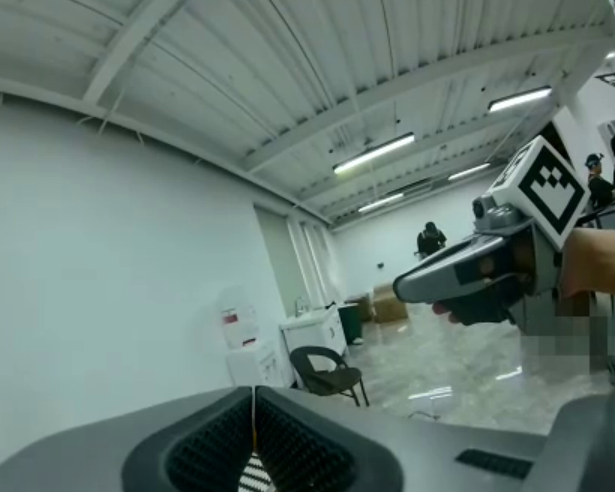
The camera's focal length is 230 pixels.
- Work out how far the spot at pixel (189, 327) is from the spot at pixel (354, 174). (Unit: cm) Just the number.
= 412.3
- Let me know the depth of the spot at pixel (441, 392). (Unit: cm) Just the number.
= 183.7
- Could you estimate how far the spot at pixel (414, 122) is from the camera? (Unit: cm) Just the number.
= 355.6
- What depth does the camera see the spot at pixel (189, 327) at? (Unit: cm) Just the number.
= 151.6
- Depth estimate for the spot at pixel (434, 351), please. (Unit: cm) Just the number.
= 276.5
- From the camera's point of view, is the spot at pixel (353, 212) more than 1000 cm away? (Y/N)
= N.
